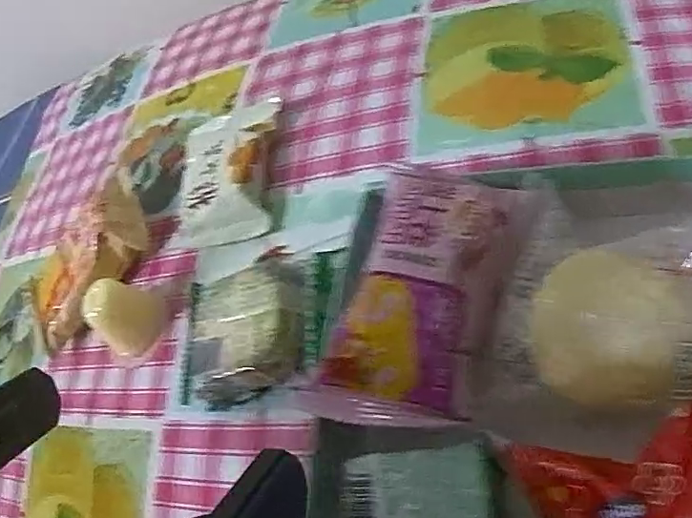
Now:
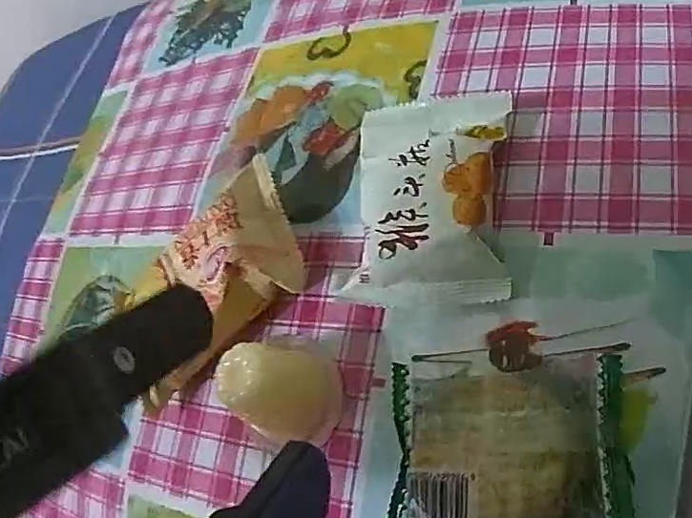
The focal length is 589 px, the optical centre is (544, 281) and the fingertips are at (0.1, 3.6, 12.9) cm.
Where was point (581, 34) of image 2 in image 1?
[339, 53]
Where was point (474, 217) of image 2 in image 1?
[243, 179]
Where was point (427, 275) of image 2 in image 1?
[216, 223]
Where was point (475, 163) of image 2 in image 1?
[249, 145]
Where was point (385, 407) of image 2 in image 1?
[189, 316]
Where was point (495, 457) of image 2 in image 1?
[236, 321]
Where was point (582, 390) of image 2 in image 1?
[299, 274]
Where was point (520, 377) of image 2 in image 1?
[257, 270]
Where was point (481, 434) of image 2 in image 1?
[229, 309]
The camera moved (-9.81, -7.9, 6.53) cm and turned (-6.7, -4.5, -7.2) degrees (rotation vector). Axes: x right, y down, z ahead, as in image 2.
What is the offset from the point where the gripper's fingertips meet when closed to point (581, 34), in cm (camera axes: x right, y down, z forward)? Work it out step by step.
Same point in image 1: (339, 53)
Lens distortion: too large to triangulate
Depth by eye ~ 25.4 cm
Right of the camera ~ 1.7 cm
Down from the camera ~ -11.3 cm
Offset = (right, down, depth) - fingertips = (1.7, -11.3, 25.4) - (0.1, 3.6, 12.9) = (1.6, -14.9, 12.5) cm
Is that point where the fingertips would close? no
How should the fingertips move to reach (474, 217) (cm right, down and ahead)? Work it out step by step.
Same point in image 1: (243, 179)
Lens distortion: too large to triangulate
Depth by eye ~ 20.7 cm
Right of the camera = (x - centre x) * depth / focal length = (474 - 544) * 20.7 / 589 = -2.5 cm
Down from the camera = (y - centre y) * depth / focal length = (217 - 281) * 20.7 / 589 = -2.2 cm
Offset = (right, down, depth) - fingertips = (-2.5, -2.2, 20.7) - (0.1, 3.6, 12.9) = (-2.6, -5.8, 7.8) cm
Is that point where the fingertips would close? no
